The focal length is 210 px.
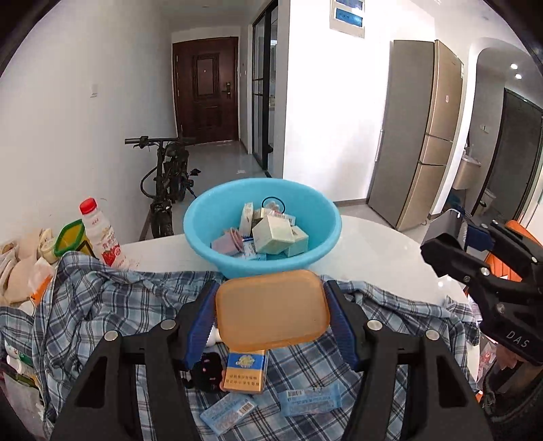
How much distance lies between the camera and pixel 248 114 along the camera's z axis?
113.07 inches

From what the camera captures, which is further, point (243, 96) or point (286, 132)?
point (243, 96)

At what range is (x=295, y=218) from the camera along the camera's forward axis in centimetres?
50.9

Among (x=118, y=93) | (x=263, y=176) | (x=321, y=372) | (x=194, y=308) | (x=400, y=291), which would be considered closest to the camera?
(x=194, y=308)

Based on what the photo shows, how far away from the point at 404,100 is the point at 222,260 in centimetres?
181.6

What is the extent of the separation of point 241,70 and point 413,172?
10.244 ft

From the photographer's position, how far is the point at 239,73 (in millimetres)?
2967

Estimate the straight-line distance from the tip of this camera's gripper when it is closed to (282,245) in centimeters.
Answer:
28.6

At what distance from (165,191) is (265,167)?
160.9cm

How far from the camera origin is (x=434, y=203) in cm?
173.2

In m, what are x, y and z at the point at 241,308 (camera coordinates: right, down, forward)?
(-0.015, 0.040, 0.100)

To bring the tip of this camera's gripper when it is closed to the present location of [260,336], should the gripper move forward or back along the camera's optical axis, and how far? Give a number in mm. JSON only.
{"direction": "back", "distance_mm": 38}

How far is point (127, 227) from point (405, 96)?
2.386 metres

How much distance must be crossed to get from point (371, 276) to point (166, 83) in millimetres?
3670

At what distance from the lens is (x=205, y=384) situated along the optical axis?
21.8 centimetres

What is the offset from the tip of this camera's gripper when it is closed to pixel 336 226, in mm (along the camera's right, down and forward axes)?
(118, -40, 232)

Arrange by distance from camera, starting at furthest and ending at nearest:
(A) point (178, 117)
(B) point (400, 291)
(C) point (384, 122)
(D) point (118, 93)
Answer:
(A) point (178, 117), (C) point (384, 122), (D) point (118, 93), (B) point (400, 291)

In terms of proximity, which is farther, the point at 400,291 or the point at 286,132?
the point at 286,132

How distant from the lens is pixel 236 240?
16.30 inches

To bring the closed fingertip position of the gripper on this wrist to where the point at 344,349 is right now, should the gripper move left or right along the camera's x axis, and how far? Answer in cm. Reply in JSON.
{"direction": "right", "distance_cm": 3.2}

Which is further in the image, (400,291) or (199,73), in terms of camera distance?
(199,73)

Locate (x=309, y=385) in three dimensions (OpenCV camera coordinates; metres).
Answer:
(0.057, 0.236, 0.247)

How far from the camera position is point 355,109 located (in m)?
1.410

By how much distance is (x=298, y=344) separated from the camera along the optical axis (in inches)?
11.87

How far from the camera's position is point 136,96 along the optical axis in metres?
1.357

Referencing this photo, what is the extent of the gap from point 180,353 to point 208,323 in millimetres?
30

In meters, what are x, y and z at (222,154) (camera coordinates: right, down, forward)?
(-0.813, -1.259, 3.259)
